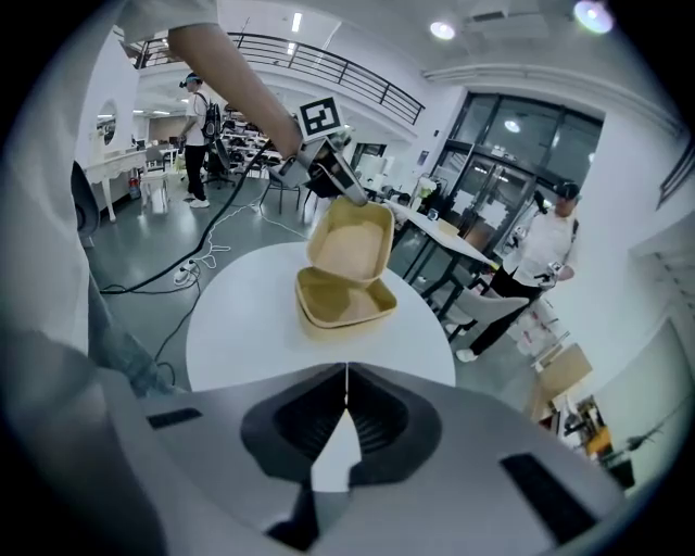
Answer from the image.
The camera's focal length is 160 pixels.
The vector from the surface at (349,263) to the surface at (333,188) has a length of 14.5cm.
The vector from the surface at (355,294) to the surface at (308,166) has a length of 25.2cm.
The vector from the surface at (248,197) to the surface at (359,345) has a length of 314.9cm.
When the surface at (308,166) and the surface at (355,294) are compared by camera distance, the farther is the surface at (355,294).
